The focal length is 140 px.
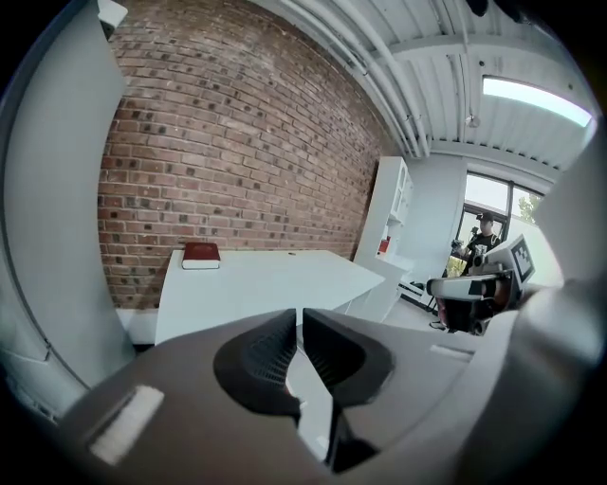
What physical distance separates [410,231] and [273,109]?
2.647 m

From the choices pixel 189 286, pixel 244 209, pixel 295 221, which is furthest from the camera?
pixel 295 221

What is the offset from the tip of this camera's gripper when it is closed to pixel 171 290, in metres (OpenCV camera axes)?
(-0.420, 0.111, 0.243)

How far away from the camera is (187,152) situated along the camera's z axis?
0.508 meters

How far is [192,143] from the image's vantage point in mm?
506

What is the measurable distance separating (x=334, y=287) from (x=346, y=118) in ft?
4.556

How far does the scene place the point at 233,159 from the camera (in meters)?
0.657

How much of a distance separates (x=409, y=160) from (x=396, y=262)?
2.089 meters

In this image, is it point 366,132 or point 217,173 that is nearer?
point 217,173

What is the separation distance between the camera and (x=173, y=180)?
1.679ft

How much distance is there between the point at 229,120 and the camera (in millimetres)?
563

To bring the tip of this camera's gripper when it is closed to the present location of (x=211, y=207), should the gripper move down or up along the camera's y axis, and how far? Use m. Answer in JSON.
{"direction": "up", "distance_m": 0.219}

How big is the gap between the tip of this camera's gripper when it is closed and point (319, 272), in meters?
0.732

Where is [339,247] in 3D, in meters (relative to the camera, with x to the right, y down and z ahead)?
(0.427, 0.090, 1.515)

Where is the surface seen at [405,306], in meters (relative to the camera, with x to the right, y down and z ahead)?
(1.764, 1.122, 1.938)

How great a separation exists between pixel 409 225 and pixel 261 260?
258.3cm

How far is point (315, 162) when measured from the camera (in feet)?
3.207

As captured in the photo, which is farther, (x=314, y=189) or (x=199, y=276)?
(x=314, y=189)

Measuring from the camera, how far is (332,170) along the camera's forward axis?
1109mm

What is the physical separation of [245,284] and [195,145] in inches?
27.15

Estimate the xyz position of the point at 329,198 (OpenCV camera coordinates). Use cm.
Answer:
(25.6, -35.4, 118.5)

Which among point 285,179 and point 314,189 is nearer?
point 285,179

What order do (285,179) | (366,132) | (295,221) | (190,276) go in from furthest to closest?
(366,132) > (295,221) > (285,179) > (190,276)

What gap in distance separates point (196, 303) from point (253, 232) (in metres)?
0.565

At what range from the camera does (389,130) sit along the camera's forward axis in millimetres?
1551

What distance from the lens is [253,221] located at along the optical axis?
0.842 metres

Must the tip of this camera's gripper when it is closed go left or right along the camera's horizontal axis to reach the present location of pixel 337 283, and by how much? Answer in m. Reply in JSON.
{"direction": "right", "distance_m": 0.190}
